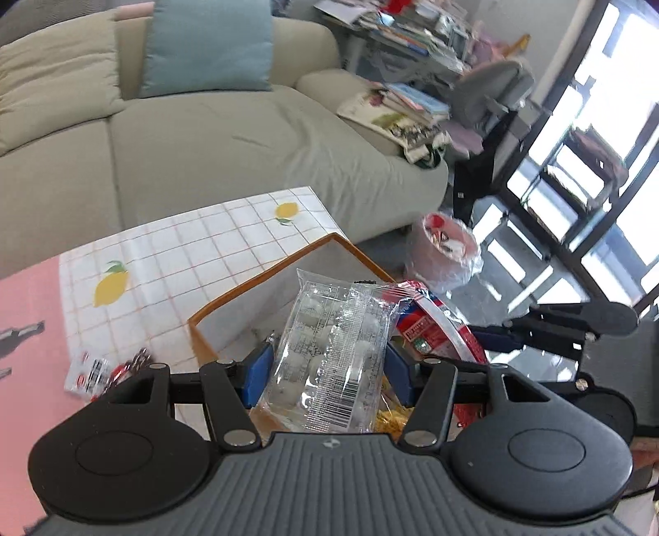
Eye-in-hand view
Give me the depth of the red-and-white packet near x=98, y=369. Answer in centimeters. No need to be exact.

Roughly 29 cm

distance from camera to the table near x=197, y=248? Answer in centimeters. No need to be exact.

Roughly 46 cm

Depth of the surface at x=417, y=142 from the viewer? Answer in centimeters. No need to be exact.

Roughly 91 cm

